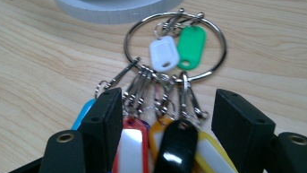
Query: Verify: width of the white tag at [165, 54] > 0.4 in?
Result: yes
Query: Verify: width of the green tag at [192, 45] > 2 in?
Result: no
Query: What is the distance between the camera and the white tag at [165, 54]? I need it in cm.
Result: Roughly 16.1 cm from the viewpoint.
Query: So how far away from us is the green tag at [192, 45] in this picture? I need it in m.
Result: The green tag at [192, 45] sits about 0.166 m away.
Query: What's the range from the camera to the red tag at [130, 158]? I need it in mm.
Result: Looks like 113 mm.
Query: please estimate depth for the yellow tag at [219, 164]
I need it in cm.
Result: Its depth is about 11.5 cm.
